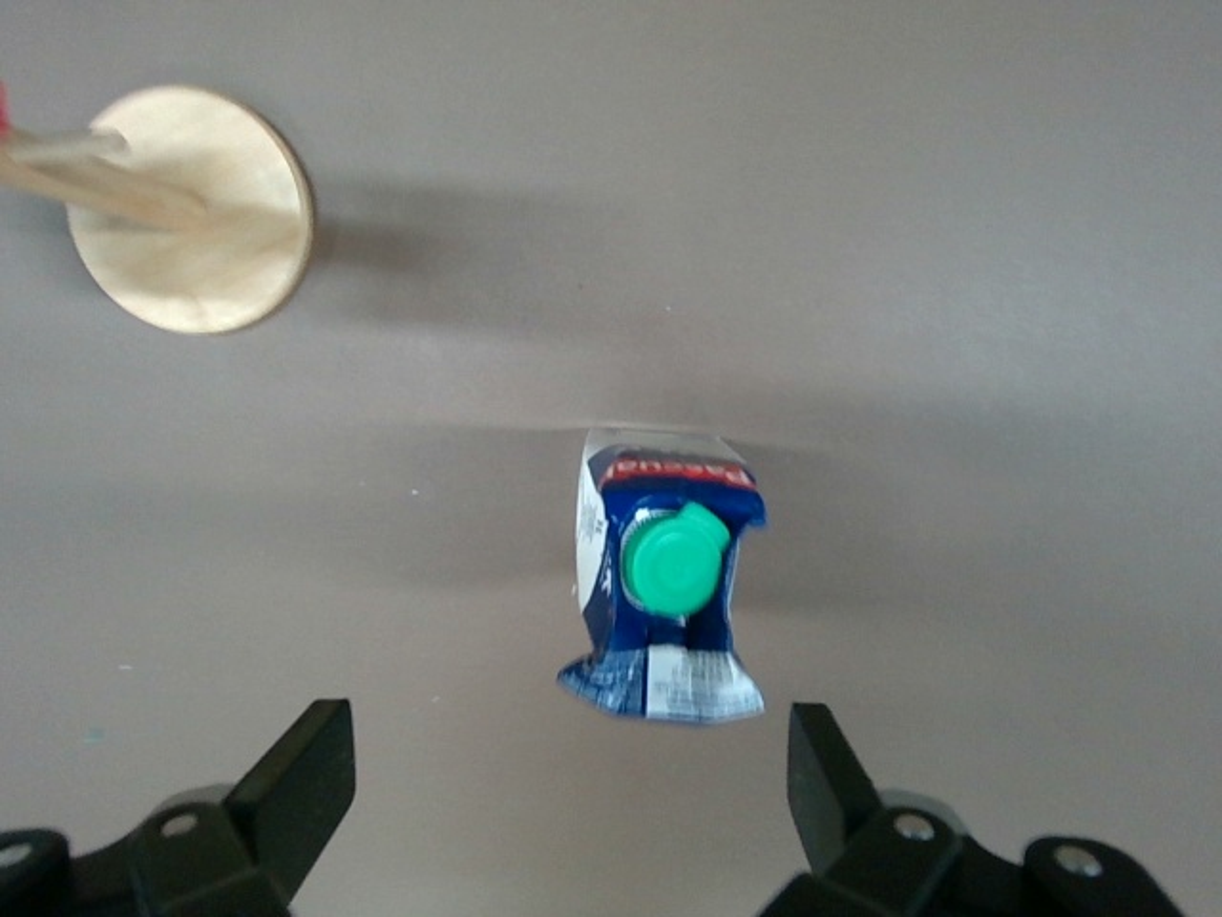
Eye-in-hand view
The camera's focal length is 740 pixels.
- the green cap at x=673, y=553 width estimate: 3.2cm
